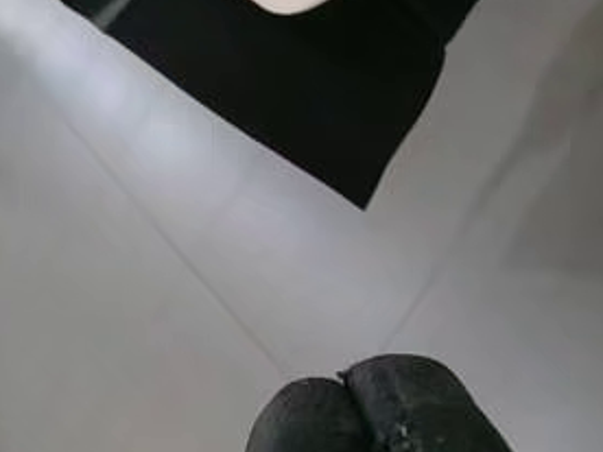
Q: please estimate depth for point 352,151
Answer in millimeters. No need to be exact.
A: Roughly 846 mm
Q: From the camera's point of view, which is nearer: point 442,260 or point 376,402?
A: Point 376,402
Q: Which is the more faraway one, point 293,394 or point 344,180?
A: Point 344,180
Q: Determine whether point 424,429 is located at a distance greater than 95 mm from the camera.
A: No
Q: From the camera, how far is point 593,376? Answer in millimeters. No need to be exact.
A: Roughly 882 mm
